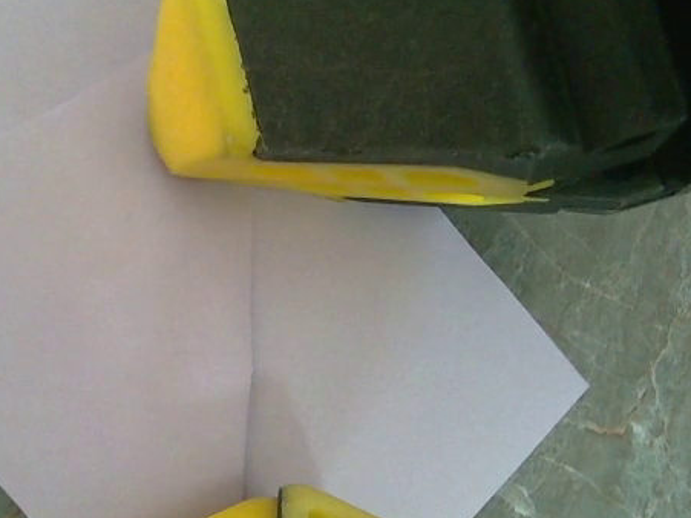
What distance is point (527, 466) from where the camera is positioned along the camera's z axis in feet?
0.38

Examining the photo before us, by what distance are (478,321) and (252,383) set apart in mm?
50

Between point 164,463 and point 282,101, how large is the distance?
0.06 m

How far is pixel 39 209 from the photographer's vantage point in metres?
0.10

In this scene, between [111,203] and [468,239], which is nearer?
[111,203]

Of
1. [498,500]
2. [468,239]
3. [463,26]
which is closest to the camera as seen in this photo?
[463,26]

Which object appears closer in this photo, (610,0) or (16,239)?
(610,0)

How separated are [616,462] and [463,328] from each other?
1.65 inches

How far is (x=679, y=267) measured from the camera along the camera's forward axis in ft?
0.52

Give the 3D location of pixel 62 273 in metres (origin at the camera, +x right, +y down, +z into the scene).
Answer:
(-0.047, 0.002, 0.095)

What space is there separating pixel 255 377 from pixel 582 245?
0.09 m

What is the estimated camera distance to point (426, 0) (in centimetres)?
7.0

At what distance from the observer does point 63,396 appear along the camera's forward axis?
8.8cm

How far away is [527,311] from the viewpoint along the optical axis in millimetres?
133

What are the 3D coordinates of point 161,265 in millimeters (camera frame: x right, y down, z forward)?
(-32, 1, 103)

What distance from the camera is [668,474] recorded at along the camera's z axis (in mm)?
130

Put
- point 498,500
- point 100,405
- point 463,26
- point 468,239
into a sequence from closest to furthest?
point 463,26 < point 100,405 < point 498,500 < point 468,239

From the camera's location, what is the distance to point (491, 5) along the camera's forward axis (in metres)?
0.07

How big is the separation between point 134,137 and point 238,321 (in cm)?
4.0

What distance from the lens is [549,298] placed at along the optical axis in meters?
0.14

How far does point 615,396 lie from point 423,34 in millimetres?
97

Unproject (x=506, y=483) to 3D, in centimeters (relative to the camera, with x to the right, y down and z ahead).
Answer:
(3.0, 4.2, 11.4)

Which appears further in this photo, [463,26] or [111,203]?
[111,203]
